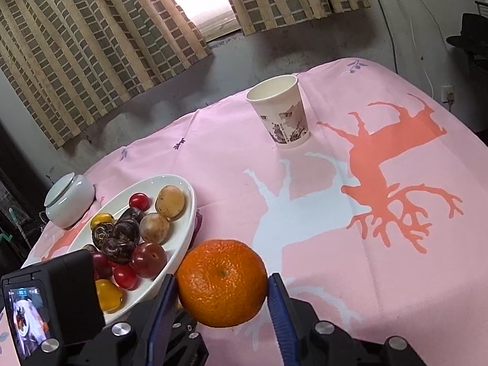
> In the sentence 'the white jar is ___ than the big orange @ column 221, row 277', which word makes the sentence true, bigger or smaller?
bigger
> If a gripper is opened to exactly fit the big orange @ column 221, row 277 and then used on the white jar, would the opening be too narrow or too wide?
too narrow
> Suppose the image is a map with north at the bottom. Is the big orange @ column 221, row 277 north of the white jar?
yes
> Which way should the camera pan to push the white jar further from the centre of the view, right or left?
right
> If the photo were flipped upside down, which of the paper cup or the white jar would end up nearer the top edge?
the white jar
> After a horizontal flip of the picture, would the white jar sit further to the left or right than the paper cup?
right
